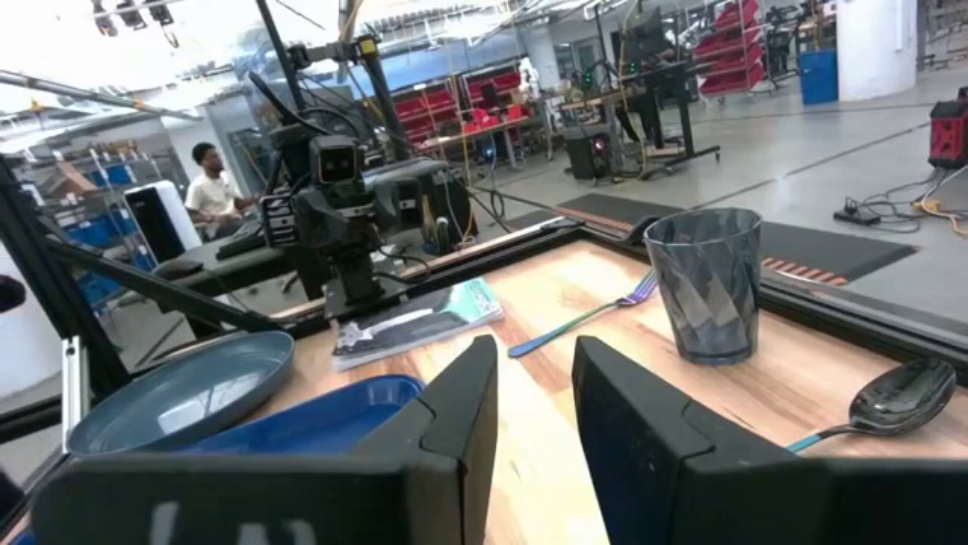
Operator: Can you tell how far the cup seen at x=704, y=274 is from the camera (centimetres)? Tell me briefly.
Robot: About 38 centimetres from the camera.
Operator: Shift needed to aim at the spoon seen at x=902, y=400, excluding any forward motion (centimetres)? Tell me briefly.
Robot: Shift it 24 centimetres right and 12 centimetres down.
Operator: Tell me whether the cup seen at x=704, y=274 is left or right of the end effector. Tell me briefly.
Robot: Hmm, right.
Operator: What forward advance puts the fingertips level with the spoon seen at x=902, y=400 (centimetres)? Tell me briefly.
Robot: It's 16 centimetres.
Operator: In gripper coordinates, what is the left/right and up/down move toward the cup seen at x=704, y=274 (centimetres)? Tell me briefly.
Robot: The gripper should go 15 centimetres right and 7 centimetres down.
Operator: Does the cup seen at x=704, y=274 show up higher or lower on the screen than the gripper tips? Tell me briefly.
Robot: The cup seen at x=704, y=274 is higher in the photo.
